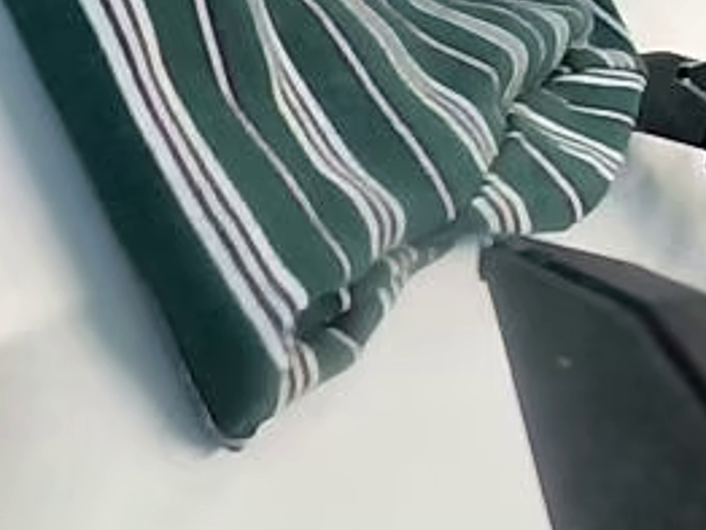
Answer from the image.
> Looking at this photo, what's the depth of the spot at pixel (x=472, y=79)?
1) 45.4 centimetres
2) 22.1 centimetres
2
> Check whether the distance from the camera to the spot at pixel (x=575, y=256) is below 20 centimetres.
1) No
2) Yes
2
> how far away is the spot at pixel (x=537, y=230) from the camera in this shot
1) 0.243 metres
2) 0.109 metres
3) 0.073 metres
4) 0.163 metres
1
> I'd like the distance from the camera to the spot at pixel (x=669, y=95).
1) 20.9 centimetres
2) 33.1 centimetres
2
